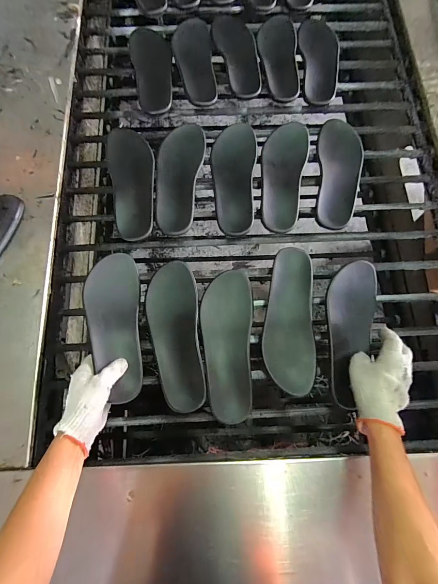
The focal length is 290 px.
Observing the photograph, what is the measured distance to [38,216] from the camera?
21.81 inches

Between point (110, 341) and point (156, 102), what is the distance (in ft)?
1.728

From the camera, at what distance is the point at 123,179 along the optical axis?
598 mm

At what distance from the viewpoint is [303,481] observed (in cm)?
87.2

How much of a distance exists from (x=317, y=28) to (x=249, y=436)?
1.285 meters

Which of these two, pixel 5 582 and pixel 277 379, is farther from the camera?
pixel 277 379

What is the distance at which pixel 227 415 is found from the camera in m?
0.482

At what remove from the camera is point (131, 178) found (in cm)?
60.1

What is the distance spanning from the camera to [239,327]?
0.524 m

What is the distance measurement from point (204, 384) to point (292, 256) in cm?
27.6

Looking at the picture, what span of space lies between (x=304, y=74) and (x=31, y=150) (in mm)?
622

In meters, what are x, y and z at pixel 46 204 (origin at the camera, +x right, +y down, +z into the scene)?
(-0.327, -0.166, 0.555)

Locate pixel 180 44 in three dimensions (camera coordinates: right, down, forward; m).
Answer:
(-0.093, -0.588, 0.694)

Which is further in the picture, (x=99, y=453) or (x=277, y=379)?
(x=99, y=453)

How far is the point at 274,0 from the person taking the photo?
2.417 ft

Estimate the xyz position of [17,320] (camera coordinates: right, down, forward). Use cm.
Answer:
(-35.2, 5.0, 51.0)

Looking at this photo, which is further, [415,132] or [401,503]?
[415,132]

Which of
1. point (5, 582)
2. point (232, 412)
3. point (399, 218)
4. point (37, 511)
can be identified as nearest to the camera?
point (5, 582)

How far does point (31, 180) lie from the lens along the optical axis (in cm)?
57.5

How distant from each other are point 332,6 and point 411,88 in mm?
313

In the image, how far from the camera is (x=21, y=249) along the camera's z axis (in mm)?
542

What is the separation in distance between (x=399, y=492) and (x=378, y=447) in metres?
0.051

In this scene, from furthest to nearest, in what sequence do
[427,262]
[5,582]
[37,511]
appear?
[427,262] > [37,511] > [5,582]
